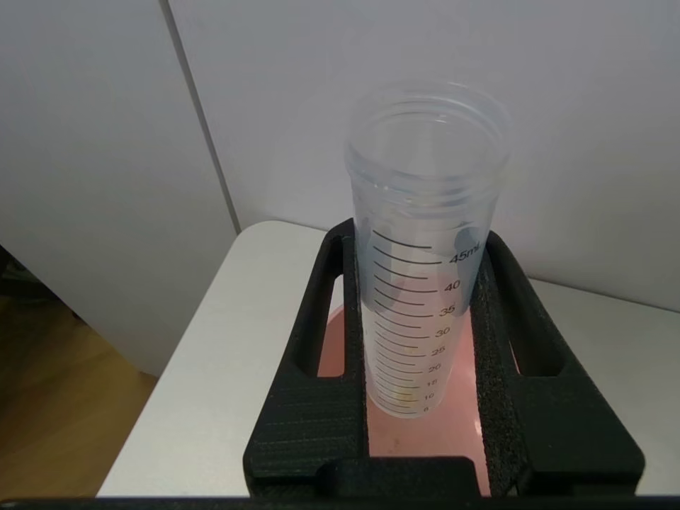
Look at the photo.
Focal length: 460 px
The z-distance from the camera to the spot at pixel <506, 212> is 290 millimetres.
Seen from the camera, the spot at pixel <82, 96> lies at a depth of 310 millimetres.
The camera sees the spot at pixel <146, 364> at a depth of 1006 millimetres.
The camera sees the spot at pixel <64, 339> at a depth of 1171 millimetres.
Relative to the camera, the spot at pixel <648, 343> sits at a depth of 306 millimetres.
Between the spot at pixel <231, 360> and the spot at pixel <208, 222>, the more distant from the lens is the spot at pixel <208, 222>.
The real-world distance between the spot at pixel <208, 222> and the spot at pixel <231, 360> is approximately 139 millimetres.
